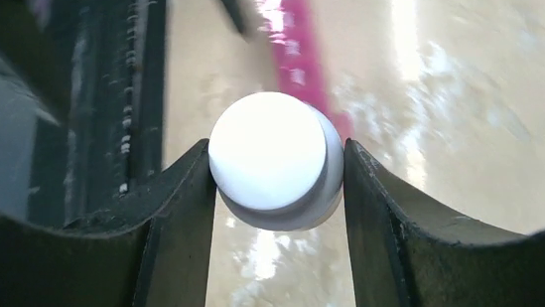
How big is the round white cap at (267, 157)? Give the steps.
Physical size ≈ 3.6 cm
Edges: (267, 92), (267, 210)
Size in the image = 210 - 92 = 118 px
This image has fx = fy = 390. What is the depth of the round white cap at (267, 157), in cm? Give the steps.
Distance from the camera = focal length · physical size / size in the image = 390 · 3.6 / 118 = 11.9 cm
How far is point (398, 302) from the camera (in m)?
0.07
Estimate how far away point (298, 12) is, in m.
0.37
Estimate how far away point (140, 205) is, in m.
0.09
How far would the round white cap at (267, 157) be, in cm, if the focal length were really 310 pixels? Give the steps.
Distance from the camera = focal length · physical size / size in the image = 310 · 3.6 / 118 = 9.5 cm
